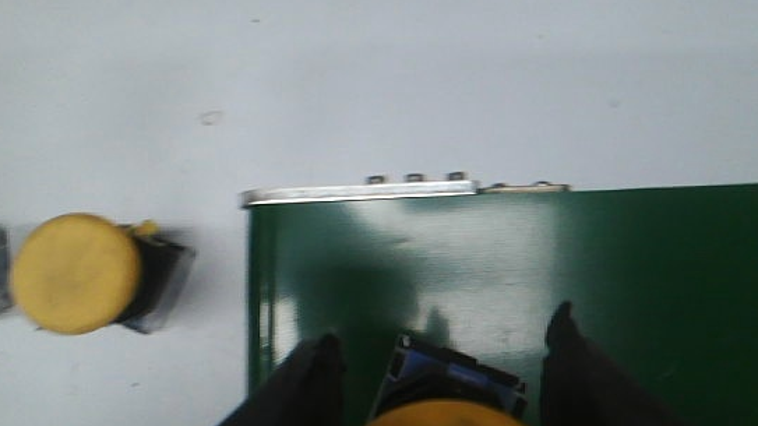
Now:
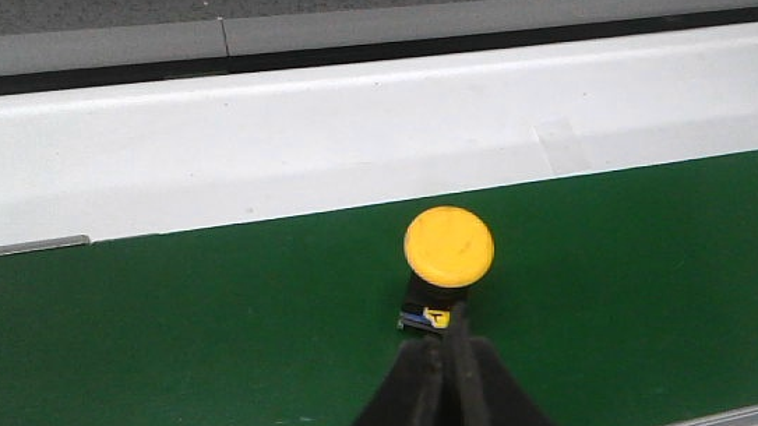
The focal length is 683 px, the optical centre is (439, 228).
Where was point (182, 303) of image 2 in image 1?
[603, 304]
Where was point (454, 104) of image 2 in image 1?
out of view
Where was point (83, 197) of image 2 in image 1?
[396, 61]
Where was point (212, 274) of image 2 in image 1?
[643, 263]
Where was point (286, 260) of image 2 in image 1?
[744, 253]
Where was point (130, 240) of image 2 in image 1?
[531, 195]
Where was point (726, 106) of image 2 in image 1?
out of view
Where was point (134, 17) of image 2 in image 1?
out of view
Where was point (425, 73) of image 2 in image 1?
out of view
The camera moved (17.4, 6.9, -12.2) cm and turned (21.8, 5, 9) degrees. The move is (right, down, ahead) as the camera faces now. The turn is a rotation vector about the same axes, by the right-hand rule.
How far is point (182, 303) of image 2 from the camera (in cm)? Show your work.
Match in image 1: (603, 304)
Lens distortion: small
Without the rotation = (603, 304) rotated by (-21.8, -5, -9) degrees = (589, 562)
Parallax in x = 589 − 182 = 407 px
Pixels from centre = 589 − 439 = 150 px
Depth = (focal length × move right − pixels from centre × move ahead) / parallax = (683 × 17.4 − 150 × (-12.2)) / 407 = (11884.2 − (-1830)) / 407 = 13714.2 / 407 = 33.7 cm
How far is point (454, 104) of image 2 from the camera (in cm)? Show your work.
Match in image 1: out of view, so can't triangulate
Depth by eye ≈ 50.9 cm
